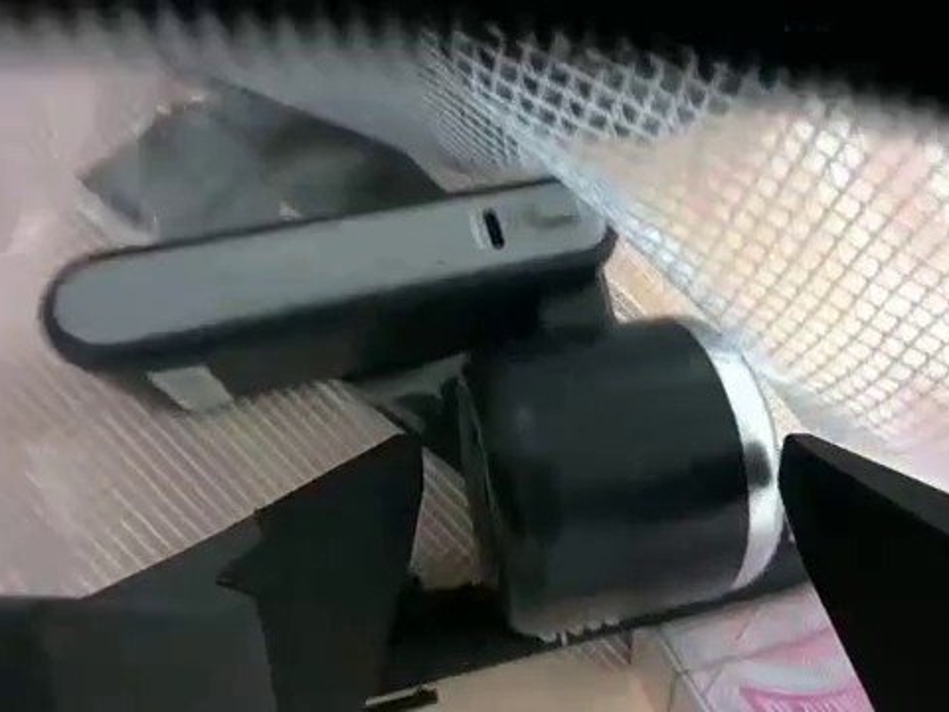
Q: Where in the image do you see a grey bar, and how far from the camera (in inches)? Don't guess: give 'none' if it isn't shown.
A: [327, 267], 4.1 inches
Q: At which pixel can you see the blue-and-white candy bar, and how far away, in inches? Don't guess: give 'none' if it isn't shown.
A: none
